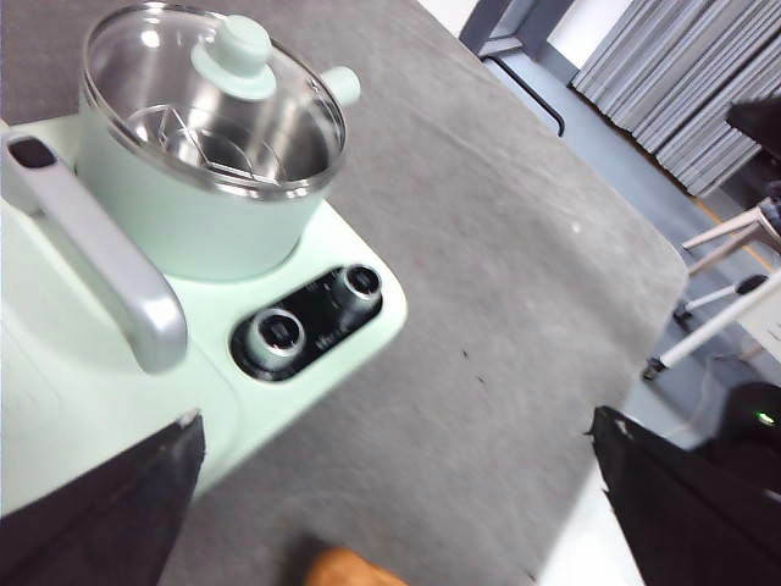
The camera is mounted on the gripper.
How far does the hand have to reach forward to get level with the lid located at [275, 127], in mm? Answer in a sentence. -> In the gripper's forward direction, the gap from the tips to the lid located at [275, 127] measures 289 mm.
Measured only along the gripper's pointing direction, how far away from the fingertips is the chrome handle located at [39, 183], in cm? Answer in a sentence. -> For the fingertips to be even with the chrome handle located at [39, 183], the arm must advance 16.8 cm.
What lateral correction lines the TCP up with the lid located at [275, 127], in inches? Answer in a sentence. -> Measured sideways from the fingers, the position of the lid located at [275, 127] is 3.4 in left.
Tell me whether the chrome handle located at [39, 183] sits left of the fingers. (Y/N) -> Y
